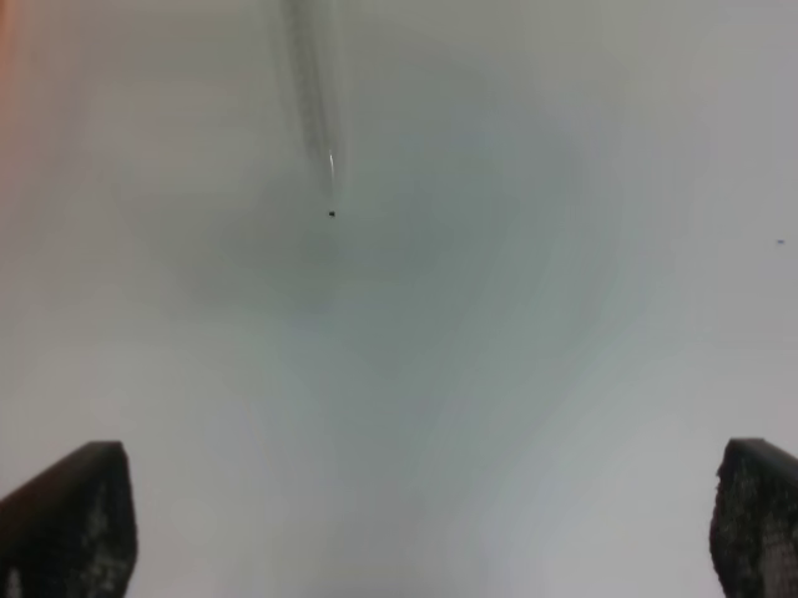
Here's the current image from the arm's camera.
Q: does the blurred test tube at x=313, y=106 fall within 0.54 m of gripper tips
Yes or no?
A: Yes.
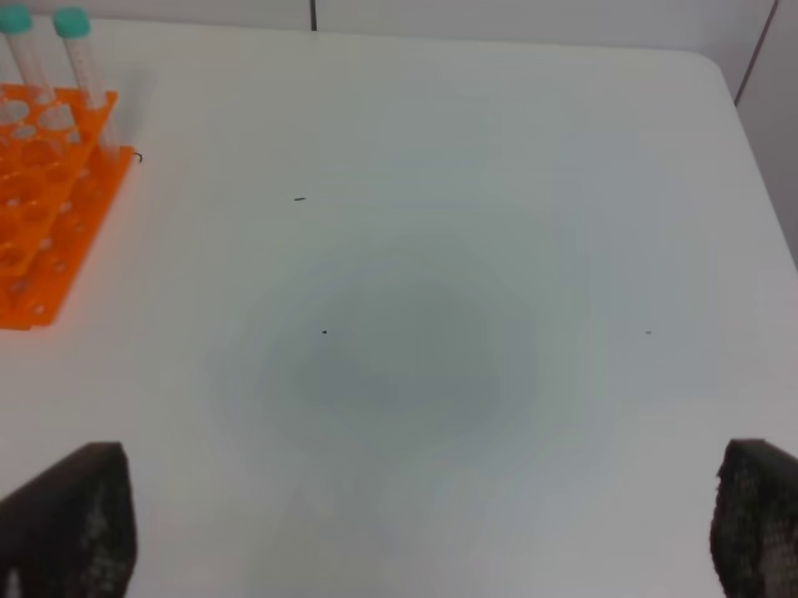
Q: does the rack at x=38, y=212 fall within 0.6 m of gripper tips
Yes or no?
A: Yes.
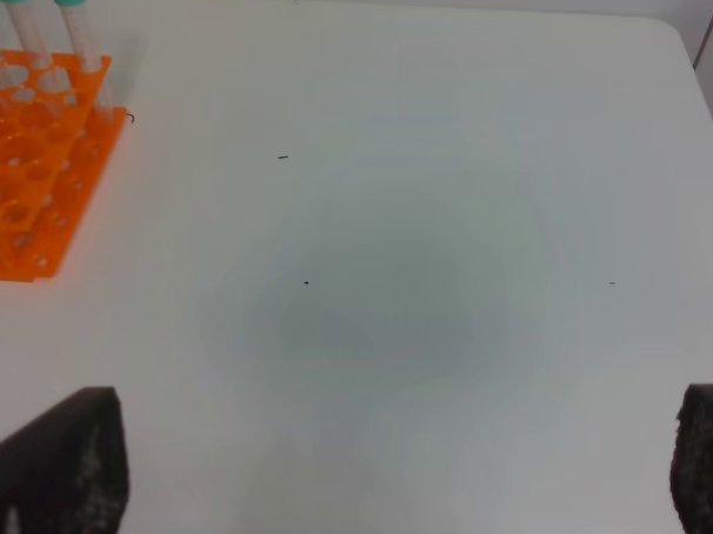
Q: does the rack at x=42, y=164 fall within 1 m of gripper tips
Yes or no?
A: Yes.
